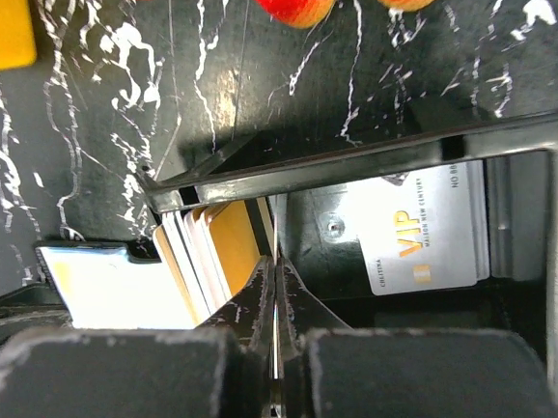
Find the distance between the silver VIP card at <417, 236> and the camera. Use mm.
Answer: 195 mm
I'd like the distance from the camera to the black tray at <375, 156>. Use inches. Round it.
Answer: 5 in
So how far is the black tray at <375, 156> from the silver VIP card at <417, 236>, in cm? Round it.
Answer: 9 cm
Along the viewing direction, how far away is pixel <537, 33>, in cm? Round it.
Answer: 16 cm
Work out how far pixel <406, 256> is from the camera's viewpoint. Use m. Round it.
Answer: 0.20 m
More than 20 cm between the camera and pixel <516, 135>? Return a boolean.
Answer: false
